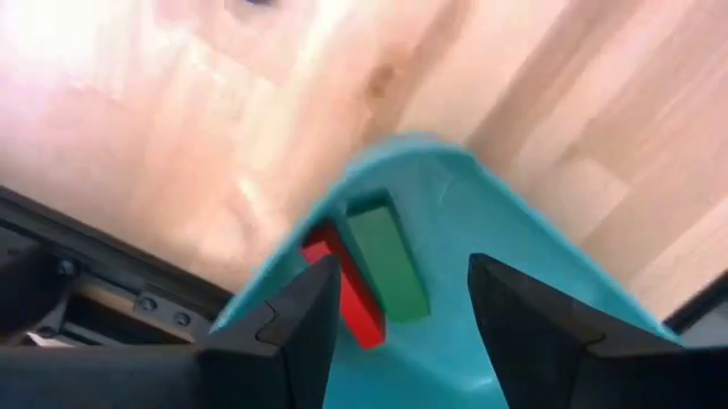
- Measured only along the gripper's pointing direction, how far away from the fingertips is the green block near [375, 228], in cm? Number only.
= 9
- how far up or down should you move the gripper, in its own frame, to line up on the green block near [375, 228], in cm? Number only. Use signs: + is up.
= -2
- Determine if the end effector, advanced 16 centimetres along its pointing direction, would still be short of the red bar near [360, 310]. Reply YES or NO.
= NO
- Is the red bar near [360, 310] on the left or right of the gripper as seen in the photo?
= left
